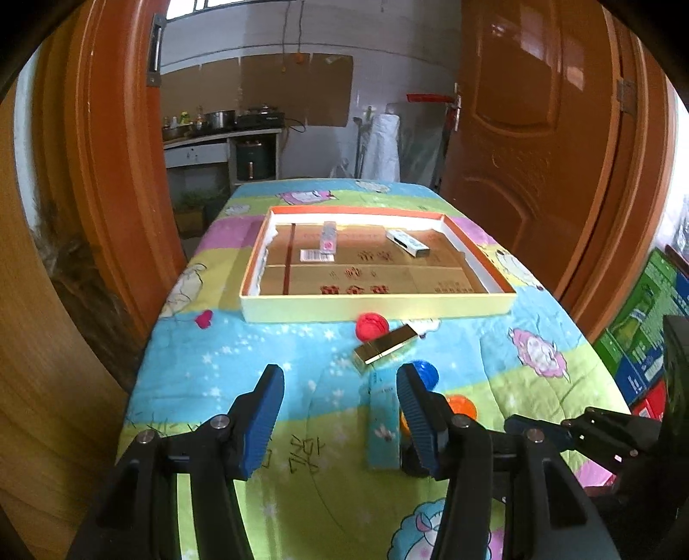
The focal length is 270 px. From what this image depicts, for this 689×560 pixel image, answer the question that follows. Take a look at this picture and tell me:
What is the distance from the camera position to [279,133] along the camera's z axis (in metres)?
1.373

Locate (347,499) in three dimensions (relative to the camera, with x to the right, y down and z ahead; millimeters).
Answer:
(4, 124, 132)

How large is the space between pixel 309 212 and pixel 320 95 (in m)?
1.917

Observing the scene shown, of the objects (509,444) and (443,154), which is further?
(443,154)

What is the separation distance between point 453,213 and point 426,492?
22.13 inches

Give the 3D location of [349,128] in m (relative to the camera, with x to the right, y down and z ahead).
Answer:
(0.060, -1.415, 1.834)

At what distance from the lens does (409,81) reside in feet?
5.250

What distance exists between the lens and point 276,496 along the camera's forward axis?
12.8cm

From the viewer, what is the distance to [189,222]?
1.643 m

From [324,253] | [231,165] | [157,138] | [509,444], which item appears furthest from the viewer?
[231,165]

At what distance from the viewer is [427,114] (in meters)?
1.567

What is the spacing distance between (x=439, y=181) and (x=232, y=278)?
48.12 inches

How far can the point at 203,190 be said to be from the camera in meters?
1.722

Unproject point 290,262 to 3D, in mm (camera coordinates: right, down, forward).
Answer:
(-62, -47, 316)

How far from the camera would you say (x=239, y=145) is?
1.447 metres

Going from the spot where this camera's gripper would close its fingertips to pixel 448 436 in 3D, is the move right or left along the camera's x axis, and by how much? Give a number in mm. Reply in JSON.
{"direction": "right", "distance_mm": 34}

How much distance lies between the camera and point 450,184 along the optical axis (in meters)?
1.068

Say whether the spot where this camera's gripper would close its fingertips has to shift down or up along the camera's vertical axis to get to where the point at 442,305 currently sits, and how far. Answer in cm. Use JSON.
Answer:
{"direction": "up", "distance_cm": 3.1}

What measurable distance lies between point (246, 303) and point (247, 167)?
5.585 feet

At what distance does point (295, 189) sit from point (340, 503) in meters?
0.605

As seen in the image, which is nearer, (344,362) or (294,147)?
(344,362)

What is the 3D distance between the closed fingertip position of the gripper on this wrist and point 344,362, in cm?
8.9

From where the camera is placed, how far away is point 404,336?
225mm

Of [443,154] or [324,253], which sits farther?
[443,154]

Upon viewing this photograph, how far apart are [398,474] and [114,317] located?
10.51 inches

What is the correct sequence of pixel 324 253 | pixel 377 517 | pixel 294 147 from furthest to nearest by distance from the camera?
pixel 294 147
pixel 324 253
pixel 377 517

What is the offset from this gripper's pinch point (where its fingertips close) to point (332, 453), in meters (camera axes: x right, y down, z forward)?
(-0.006, 0.068, 0.026)
